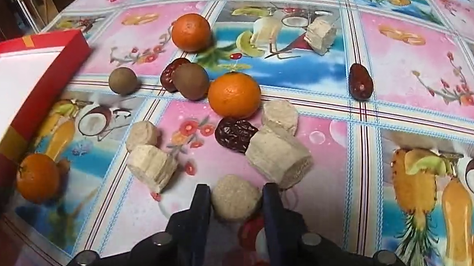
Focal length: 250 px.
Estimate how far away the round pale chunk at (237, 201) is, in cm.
11.7
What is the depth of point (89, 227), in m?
0.128
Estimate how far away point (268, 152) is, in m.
0.121
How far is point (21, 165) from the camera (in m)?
0.124
